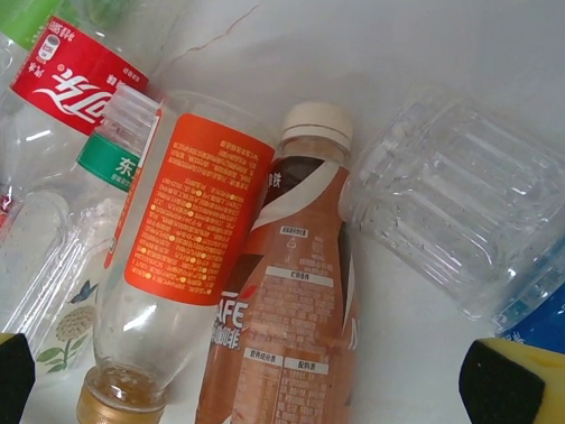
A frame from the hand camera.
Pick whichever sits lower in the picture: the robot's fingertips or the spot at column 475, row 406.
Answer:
the spot at column 475, row 406
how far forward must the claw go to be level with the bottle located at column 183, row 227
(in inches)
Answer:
3.5 inches
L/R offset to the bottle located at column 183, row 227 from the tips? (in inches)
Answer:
left 1.0 inches
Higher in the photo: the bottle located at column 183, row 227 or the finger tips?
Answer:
the bottle located at column 183, row 227
